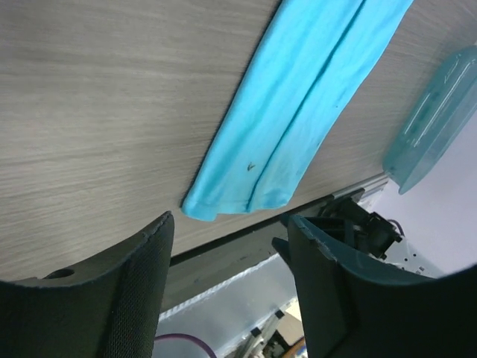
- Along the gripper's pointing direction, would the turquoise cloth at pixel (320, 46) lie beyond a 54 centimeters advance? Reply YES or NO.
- NO.
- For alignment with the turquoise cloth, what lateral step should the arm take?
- 9.0 centimeters right to line up with the turquoise cloth.
